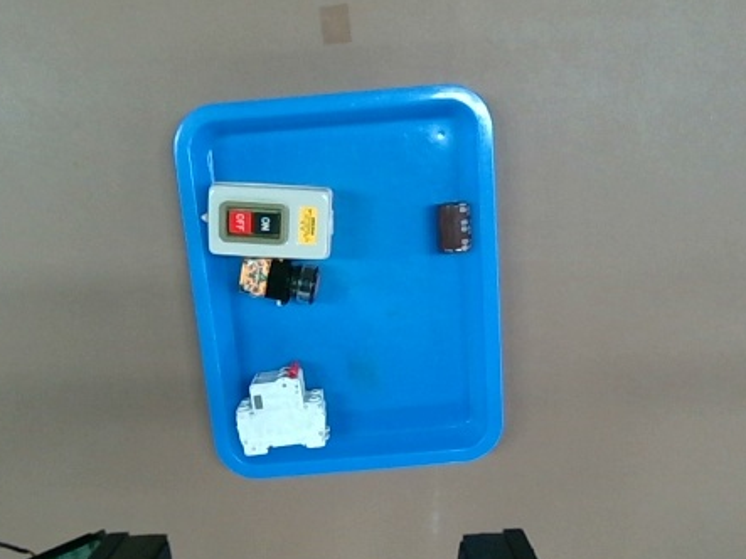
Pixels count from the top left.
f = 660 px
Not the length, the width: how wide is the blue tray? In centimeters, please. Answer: 26.5
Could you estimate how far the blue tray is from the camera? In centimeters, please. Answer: 61.8
